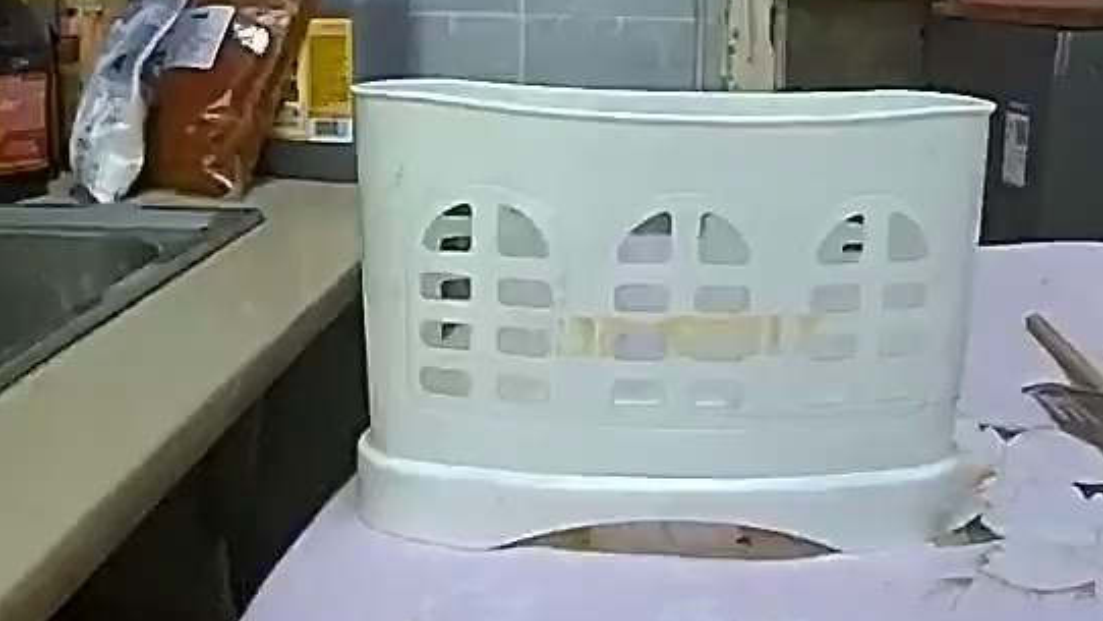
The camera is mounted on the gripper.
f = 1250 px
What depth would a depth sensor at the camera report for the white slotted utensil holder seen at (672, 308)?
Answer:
33.7 cm.
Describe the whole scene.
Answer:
A pale container with window-shaped cutouts stands on a pinkish surface with worn, peeling patches on the right. To the left is a beige counter with a dark sink, and bags and packages sit behind it. A tiled wall and dark grey objects fill the rest of the background.
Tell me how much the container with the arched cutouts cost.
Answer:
Can't tell from the photo.
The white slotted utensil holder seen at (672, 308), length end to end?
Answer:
17.7 cm.
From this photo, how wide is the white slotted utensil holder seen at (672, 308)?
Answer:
12.0 cm.
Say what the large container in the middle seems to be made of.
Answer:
It seems to be made of plastic.
